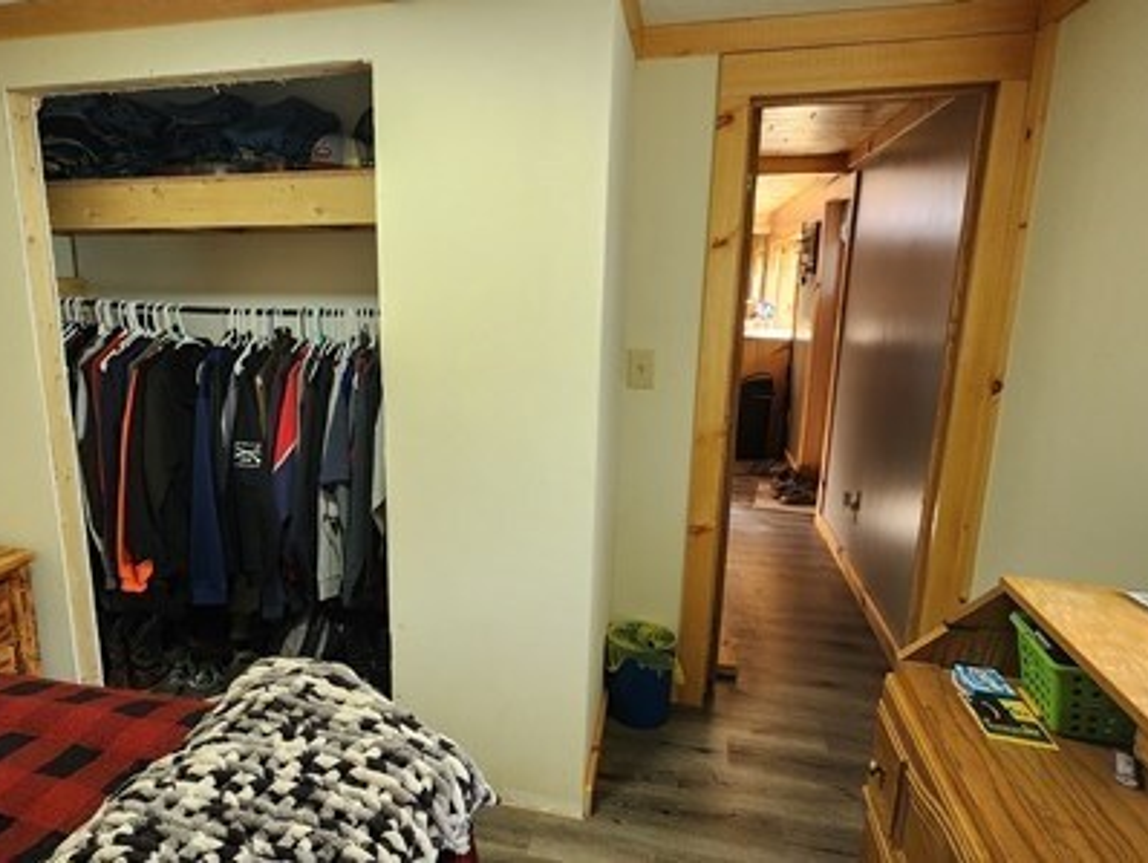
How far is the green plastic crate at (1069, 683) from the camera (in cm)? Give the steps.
Opposite edges: (1009, 617), (1131, 746)
Real size ~ 29.3 cm
Apparent size = sqrt((1131 - 1009)**2 + (746 - 617)**2) = 178 px
Focal length ~ 710 px
Depth = focal length * real size / apparent size = 710 * 29.3 / 178 = 116.9 cm
